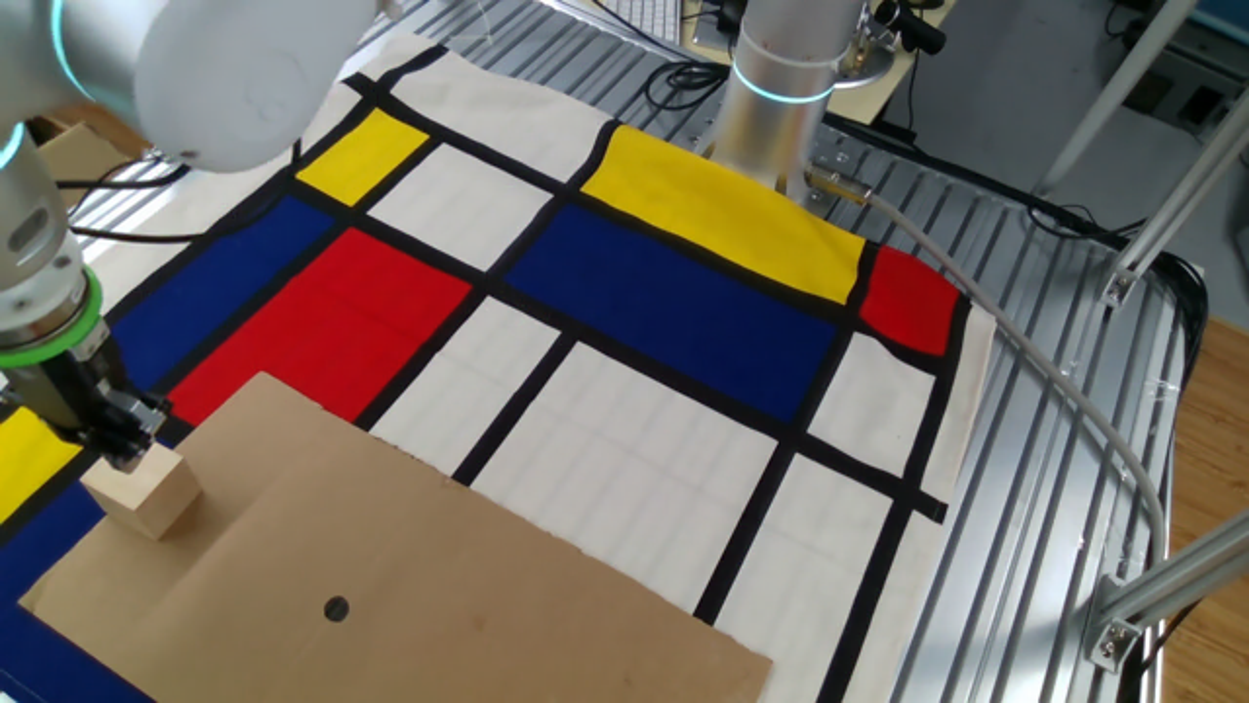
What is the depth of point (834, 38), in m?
0.960
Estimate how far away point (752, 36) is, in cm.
99.3
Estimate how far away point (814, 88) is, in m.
1.012
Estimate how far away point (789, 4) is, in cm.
93.5
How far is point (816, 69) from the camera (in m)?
0.988
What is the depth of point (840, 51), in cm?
98.4
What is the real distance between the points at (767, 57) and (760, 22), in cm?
3.8
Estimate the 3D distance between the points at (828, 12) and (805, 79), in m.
0.083
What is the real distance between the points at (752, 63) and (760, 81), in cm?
2.1
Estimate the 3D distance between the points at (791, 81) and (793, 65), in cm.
2.0
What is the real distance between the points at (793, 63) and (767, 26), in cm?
4.9
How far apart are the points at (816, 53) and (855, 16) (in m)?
0.055
